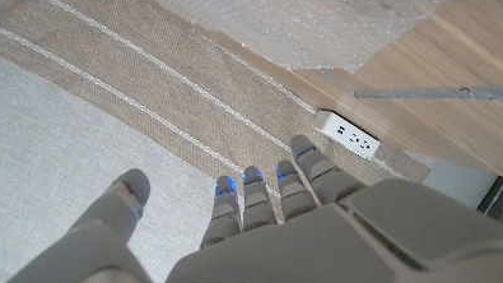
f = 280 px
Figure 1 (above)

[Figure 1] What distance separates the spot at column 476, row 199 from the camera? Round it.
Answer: 158 cm
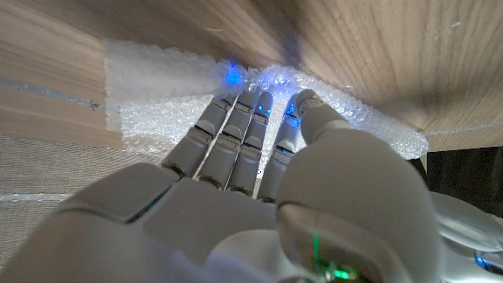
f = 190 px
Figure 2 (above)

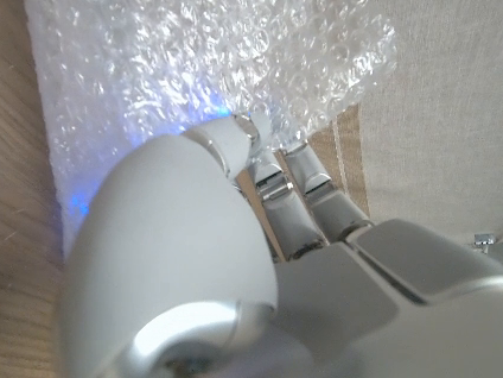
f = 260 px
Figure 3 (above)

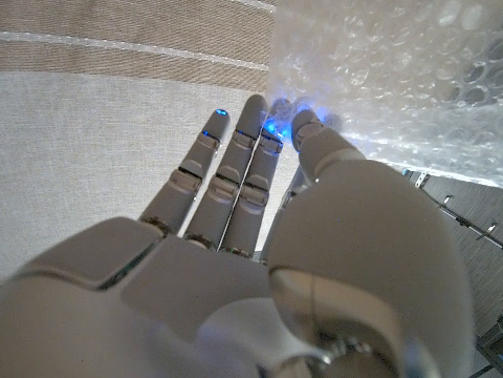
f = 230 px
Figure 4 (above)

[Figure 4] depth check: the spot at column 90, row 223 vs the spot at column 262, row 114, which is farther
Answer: the spot at column 90, row 223
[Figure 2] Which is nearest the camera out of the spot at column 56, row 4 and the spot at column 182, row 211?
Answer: the spot at column 182, row 211
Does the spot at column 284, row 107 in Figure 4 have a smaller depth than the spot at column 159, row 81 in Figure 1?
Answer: yes
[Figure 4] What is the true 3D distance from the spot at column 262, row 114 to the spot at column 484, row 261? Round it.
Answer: 198 cm
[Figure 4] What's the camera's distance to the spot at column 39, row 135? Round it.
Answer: 50 cm
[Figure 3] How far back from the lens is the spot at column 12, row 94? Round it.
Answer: 16 cm
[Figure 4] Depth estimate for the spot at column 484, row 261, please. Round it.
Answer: 142 cm
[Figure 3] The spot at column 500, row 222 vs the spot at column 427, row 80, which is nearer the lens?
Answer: the spot at column 427, row 80
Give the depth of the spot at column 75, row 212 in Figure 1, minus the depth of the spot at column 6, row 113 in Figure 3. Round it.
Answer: 52 cm
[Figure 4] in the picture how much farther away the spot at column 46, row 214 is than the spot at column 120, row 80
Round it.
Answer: 9 cm
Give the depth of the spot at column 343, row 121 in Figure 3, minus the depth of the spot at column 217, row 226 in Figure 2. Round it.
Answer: 57 cm
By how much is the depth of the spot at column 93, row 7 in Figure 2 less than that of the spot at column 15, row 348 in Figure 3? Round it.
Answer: 5 cm
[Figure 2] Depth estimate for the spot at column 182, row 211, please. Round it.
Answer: 6 cm
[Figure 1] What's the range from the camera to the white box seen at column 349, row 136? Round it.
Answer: 67 cm
